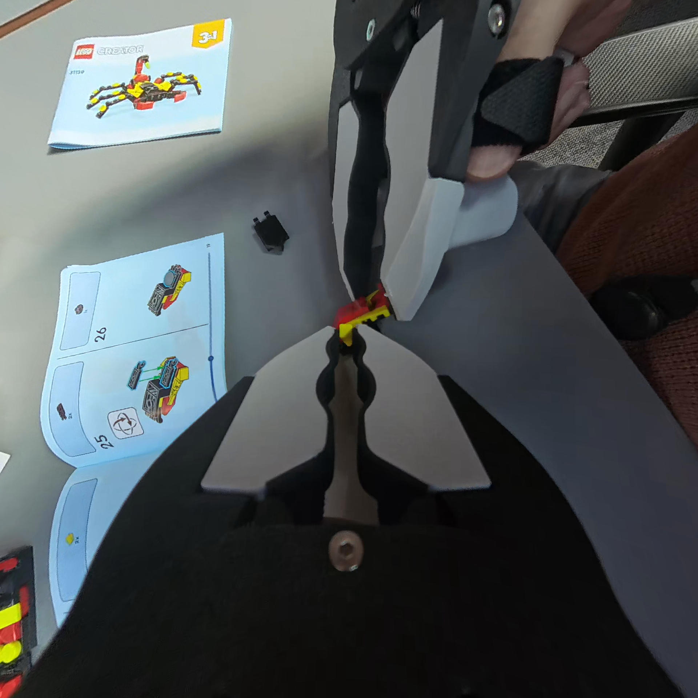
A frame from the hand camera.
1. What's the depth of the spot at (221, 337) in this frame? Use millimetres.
165 mm or so.
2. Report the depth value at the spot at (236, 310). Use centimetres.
The spot at (236, 310) sits about 18.1 cm away.
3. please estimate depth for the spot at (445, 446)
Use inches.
2.8 in, roughly.
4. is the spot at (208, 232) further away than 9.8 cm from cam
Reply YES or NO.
YES
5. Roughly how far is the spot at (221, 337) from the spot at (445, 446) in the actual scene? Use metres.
Around 0.137 m.
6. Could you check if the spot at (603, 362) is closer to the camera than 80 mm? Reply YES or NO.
NO
